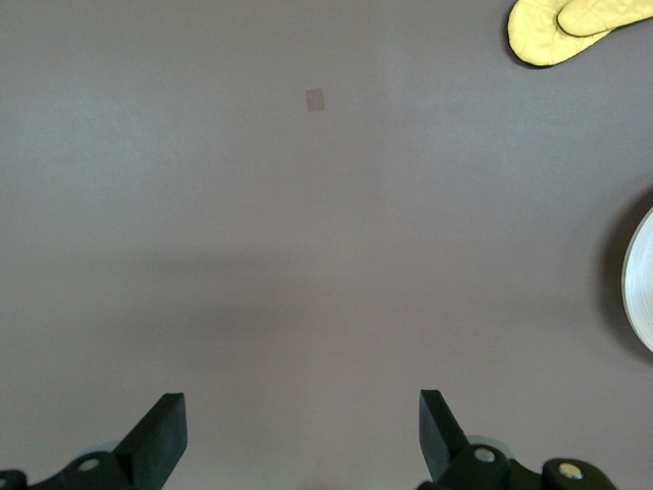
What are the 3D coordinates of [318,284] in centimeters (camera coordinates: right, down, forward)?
(-1.6, 5.2, 59.3)

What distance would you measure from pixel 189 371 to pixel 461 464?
23.92 inches

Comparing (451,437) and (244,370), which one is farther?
(244,370)

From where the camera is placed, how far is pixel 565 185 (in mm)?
548

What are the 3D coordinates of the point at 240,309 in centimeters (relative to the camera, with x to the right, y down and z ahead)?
(-13.8, 9.3, 60.9)

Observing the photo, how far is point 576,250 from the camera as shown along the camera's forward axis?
1.844 feet

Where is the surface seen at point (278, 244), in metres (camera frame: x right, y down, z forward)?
(-0.076, -0.007, 0.587)

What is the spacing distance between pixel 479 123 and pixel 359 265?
259 mm

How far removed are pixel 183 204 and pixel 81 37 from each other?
0.271m

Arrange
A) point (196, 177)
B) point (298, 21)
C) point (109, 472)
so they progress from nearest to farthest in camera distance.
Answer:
point (109, 472) → point (298, 21) → point (196, 177)

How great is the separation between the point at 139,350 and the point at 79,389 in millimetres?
132

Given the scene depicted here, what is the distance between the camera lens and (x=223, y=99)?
557 mm

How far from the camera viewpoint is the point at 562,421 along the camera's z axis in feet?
1.994

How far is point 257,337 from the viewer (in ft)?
2.017

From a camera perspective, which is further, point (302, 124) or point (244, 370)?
point (244, 370)

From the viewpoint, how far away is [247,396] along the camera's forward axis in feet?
2.079

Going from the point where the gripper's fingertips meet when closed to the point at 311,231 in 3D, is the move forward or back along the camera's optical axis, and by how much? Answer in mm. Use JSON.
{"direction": "forward", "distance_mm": 416}

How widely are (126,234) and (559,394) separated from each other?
0.707m

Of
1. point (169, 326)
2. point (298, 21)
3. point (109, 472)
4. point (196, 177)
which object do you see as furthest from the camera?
point (169, 326)

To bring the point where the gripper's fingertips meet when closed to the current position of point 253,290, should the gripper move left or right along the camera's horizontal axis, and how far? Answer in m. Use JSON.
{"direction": "left", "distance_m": 0.105}

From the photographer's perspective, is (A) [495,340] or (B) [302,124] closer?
(B) [302,124]

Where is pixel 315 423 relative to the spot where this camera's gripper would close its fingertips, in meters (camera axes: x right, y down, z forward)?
(-0.012, 0.217, 0.470)

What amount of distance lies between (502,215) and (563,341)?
0.702 ft

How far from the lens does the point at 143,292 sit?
24.19 inches

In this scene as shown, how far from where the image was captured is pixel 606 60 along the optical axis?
518mm

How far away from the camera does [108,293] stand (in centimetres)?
61.9

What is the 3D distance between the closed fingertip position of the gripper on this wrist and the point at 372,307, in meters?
0.438
